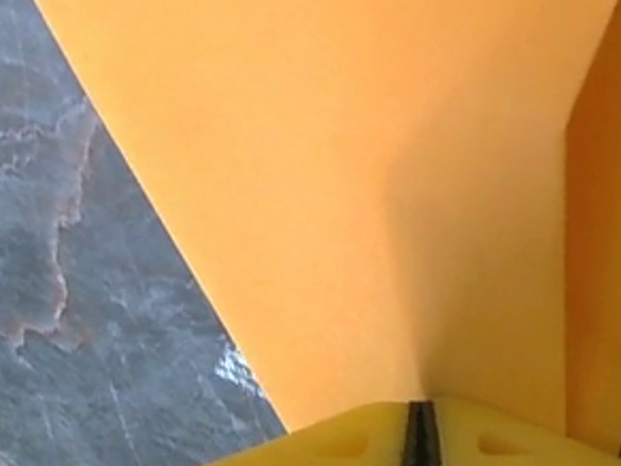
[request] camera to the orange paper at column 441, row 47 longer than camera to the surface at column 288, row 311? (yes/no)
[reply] no
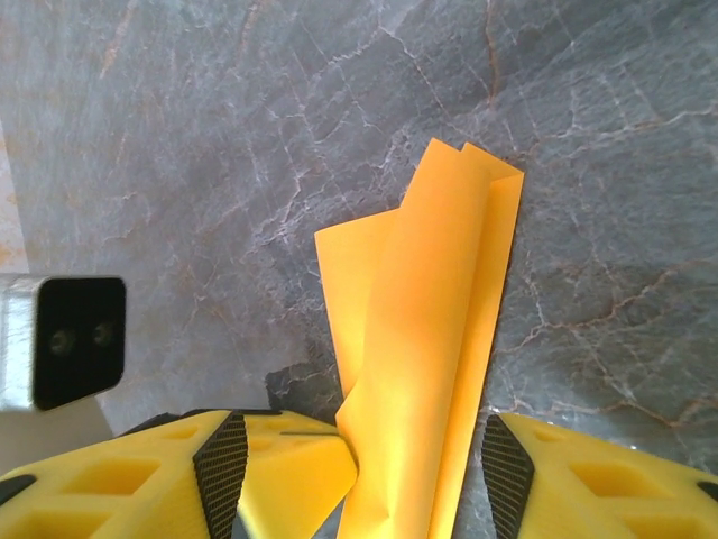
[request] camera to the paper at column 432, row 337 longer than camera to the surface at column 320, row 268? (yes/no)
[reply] no
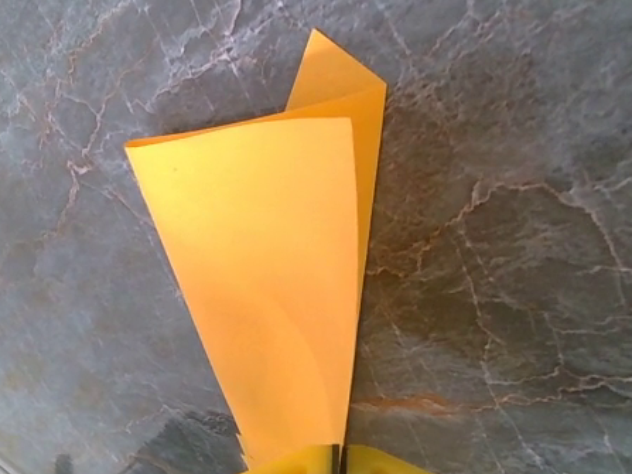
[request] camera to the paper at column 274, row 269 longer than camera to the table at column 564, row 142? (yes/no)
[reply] yes
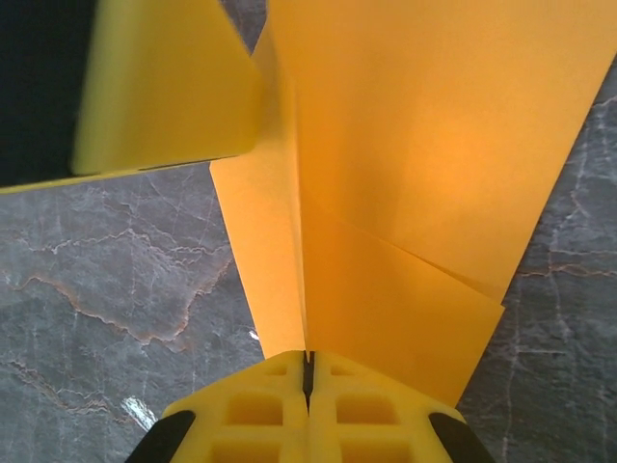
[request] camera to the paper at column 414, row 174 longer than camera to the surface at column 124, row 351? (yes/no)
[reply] no
